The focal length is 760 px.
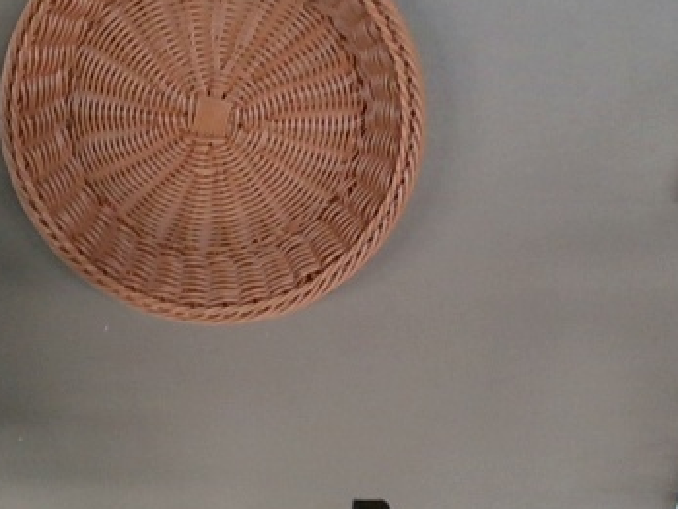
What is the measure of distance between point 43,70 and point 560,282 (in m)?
0.427

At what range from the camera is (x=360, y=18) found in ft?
1.660

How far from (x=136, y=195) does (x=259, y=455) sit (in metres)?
0.256

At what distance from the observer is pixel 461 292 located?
622mm

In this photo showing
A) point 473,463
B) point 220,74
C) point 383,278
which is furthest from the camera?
point 473,463

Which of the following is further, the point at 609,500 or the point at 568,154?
the point at 609,500

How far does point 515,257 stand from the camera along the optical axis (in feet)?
2.019

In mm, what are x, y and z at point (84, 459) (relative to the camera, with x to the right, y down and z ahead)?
(-225, 181, 650)

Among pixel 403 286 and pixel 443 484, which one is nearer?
pixel 403 286

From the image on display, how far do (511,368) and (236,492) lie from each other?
26.1 centimetres

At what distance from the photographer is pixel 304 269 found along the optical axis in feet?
1.838

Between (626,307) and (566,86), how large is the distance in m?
0.189

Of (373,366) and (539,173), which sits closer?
(539,173)

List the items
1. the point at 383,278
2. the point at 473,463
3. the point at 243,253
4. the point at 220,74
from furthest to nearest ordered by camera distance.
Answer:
the point at 473,463 > the point at 383,278 > the point at 243,253 > the point at 220,74

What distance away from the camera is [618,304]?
0.636 metres

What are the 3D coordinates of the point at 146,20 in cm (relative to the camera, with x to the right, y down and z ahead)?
(-13.6, -16.6, 51.5)

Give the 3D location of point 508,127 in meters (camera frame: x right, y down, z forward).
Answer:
(0.124, -0.096, 0.579)

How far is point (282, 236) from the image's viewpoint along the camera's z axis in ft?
1.880

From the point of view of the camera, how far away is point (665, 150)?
23.49 inches

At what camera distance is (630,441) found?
2.233ft

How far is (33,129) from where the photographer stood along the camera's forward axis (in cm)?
51.2

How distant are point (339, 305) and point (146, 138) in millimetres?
204

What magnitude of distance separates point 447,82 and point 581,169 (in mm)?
125
